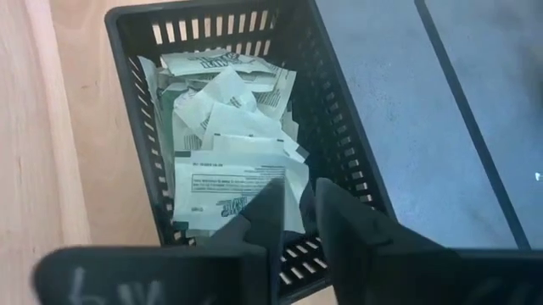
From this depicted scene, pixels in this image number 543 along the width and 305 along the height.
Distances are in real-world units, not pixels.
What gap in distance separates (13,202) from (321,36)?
0.20 m

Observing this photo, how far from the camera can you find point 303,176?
5.39 inches

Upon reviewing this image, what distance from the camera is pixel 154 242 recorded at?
160 mm

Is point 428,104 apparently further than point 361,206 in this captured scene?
Yes

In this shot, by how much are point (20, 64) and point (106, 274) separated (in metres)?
0.20

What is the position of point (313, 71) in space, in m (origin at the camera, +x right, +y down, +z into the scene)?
(0.026, -0.048, 0.167)

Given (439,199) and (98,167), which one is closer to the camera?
(98,167)

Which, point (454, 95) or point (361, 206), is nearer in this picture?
point (361, 206)

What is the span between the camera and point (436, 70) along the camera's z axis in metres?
1.40

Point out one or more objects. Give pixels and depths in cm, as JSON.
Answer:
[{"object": "black tray", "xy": [336, 170], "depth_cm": 16.7}]

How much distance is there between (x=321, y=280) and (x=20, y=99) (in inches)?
7.72

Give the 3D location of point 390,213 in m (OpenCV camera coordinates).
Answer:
(0.062, 0.033, 0.140)

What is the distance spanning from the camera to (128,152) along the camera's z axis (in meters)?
0.17

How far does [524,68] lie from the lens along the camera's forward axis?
1.56 metres

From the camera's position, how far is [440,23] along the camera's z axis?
1500mm

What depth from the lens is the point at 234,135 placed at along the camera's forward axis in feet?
0.42

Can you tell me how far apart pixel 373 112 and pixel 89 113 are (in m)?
1.23

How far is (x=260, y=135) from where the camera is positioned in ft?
0.43
